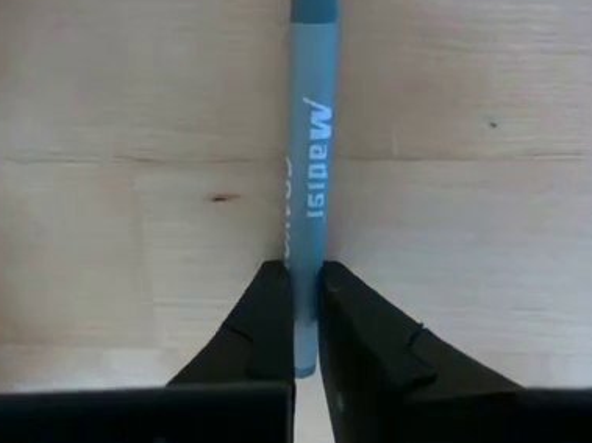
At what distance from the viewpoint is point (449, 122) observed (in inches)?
3.51

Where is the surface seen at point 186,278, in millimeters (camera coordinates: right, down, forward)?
(-23, 12, 105)

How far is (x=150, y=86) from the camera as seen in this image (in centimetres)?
8.6

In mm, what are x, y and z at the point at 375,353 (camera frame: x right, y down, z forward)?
(10, 17, 68)

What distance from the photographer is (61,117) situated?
0.292 ft

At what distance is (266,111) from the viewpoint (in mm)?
88

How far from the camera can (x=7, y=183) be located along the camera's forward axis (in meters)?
0.10

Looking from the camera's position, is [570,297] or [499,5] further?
[570,297]

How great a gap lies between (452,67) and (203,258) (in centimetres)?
5.8

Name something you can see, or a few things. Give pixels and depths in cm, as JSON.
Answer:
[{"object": "grey-blue crayon", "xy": [310, 136], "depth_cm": 8.7}]

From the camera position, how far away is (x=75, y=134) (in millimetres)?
91

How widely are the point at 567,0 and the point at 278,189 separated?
0.06 meters

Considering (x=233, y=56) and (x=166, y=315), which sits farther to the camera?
(x=166, y=315)

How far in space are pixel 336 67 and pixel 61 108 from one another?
50 mm

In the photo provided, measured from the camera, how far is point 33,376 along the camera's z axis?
119mm

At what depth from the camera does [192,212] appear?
9.8cm
